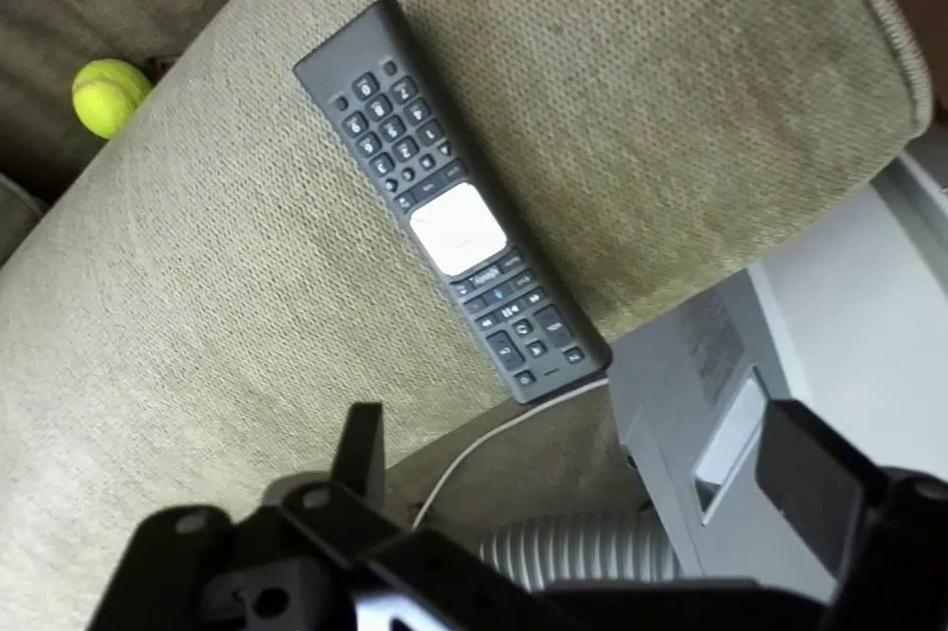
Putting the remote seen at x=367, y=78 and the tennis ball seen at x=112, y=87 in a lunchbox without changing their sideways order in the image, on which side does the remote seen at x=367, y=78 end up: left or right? right
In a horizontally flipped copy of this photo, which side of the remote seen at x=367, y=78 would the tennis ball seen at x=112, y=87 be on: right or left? right
